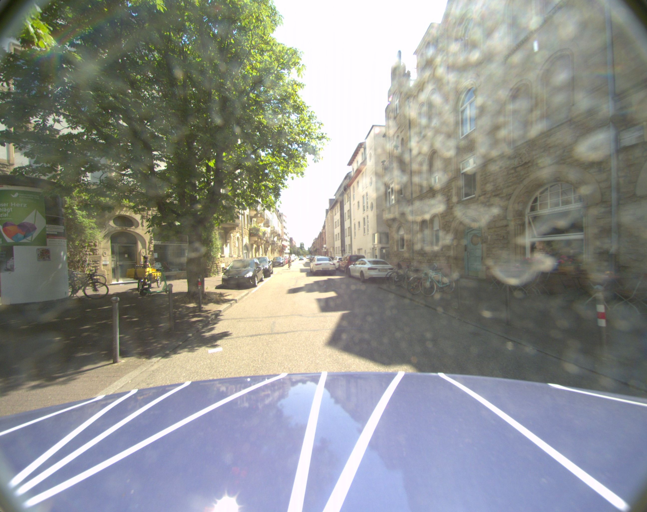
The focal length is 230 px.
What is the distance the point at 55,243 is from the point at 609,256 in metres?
16.5

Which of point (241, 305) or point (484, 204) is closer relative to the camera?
point (241, 305)

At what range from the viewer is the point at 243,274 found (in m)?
11.9

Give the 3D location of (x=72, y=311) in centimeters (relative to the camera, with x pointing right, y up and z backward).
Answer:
(-812, -170, -732)

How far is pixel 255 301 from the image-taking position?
8861 millimetres

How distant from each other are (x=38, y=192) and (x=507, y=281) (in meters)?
15.8

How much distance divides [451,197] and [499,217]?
10.7ft

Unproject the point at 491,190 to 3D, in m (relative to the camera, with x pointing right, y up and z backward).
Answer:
(7.14, 2.90, -9.73)

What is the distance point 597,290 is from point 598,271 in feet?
2.23

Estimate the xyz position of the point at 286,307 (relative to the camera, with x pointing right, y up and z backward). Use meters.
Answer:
(-1.30, -1.64, -7.63)

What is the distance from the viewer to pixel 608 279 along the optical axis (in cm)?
543

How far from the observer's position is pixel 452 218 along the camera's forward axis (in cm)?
1225

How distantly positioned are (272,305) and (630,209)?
33.4 ft

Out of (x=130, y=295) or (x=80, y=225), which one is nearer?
(x=130, y=295)

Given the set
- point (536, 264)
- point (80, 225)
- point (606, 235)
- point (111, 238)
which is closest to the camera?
point (606, 235)

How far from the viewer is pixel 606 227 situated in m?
6.10

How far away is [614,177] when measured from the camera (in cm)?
587

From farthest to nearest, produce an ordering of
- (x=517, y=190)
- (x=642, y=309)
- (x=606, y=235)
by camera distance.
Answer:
(x=517, y=190) → (x=606, y=235) → (x=642, y=309)

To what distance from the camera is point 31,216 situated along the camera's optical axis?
22.7ft

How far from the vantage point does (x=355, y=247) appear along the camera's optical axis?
3336cm

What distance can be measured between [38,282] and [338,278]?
13.3 metres

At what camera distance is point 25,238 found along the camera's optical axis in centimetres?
685

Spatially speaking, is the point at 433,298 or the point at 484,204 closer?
the point at 433,298
